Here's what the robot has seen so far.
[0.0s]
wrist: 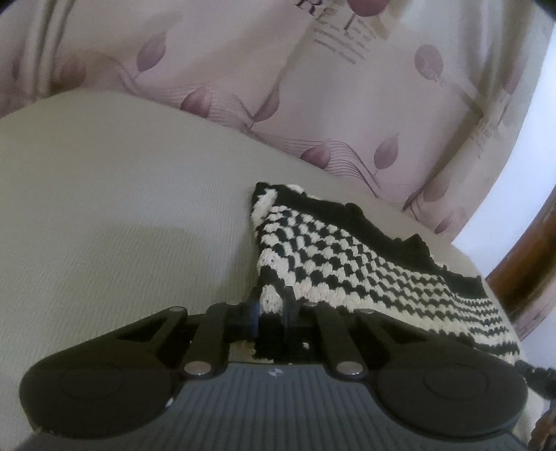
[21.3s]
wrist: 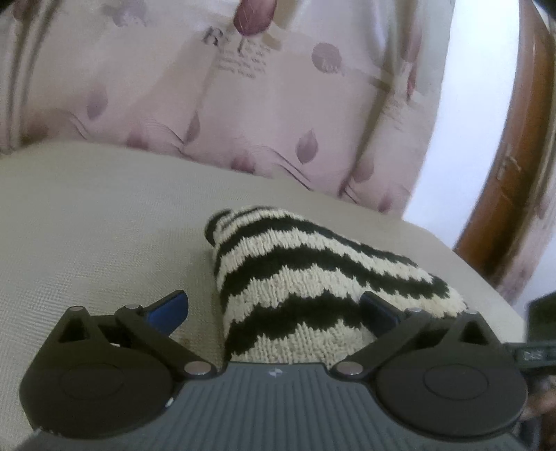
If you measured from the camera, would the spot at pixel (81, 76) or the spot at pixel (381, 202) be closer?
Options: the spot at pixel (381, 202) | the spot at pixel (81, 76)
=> the spot at pixel (81, 76)
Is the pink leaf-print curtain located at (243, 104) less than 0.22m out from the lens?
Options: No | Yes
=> No
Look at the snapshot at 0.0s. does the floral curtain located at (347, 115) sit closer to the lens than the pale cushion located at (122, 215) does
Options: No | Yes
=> No
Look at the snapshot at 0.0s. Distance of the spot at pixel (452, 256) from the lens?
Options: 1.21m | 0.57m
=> 0.57m
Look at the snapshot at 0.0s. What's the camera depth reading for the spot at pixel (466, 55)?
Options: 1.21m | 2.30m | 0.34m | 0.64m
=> 0.34m
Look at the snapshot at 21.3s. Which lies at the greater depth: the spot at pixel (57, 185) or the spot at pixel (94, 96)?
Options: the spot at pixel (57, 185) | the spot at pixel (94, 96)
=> the spot at pixel (94, 96)
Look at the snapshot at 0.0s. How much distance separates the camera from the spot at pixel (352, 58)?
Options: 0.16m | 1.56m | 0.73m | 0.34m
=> 0.34m
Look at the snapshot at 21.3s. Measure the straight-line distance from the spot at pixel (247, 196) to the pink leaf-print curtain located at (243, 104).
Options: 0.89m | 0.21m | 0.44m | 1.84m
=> 0.21m
